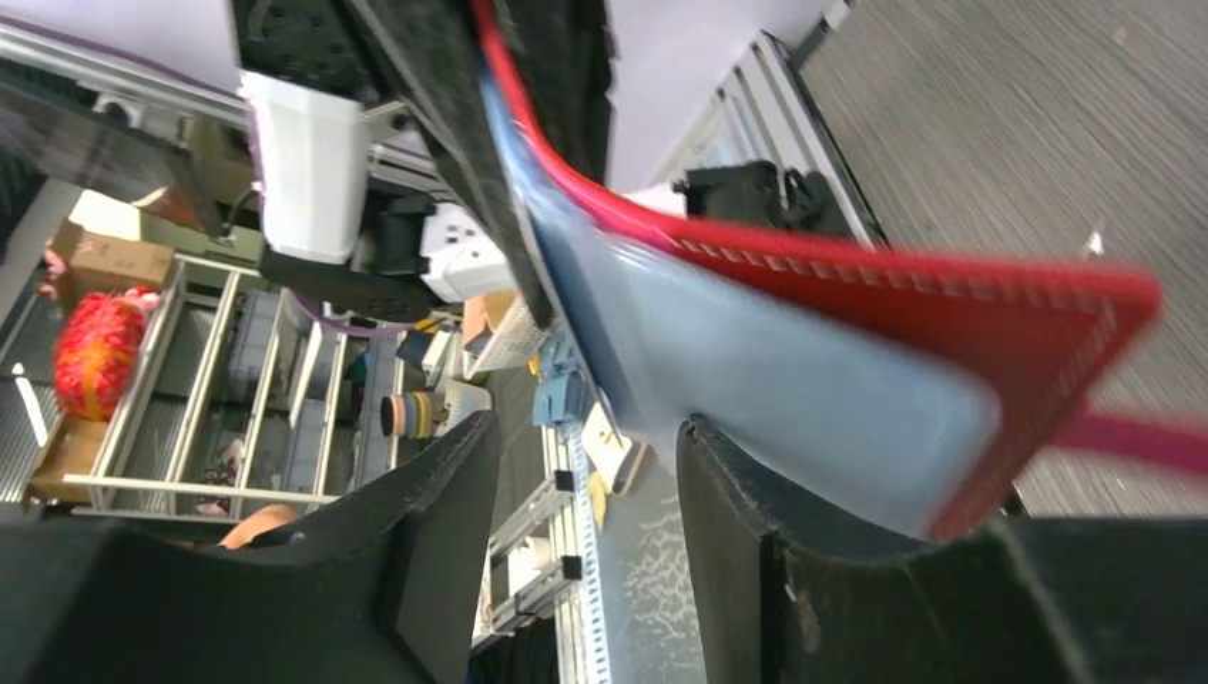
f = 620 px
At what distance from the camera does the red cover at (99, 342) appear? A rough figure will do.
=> About 316cm
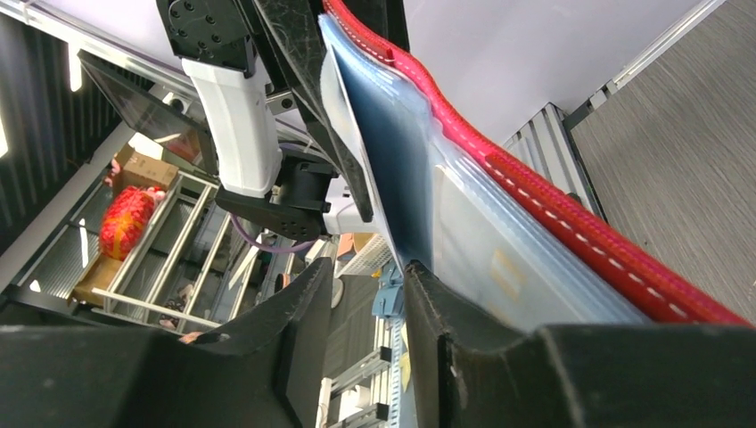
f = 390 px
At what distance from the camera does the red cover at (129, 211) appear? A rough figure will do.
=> About 350cm
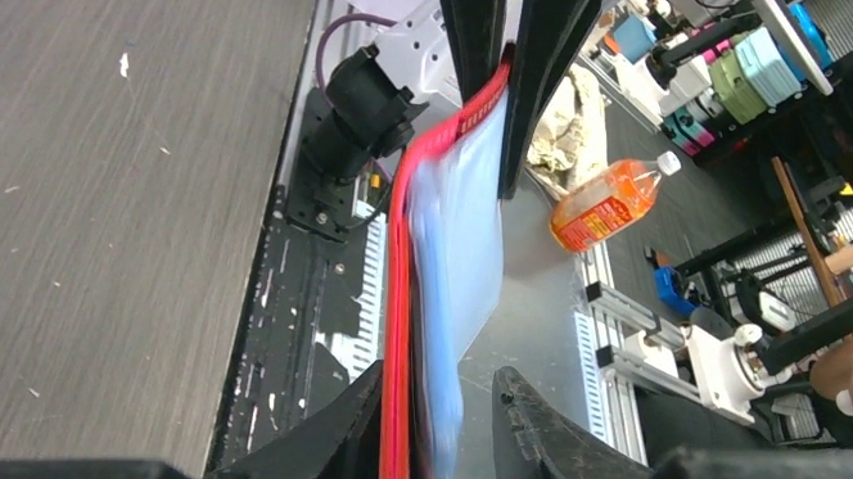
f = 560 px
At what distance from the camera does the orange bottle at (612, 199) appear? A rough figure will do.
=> About 79cm
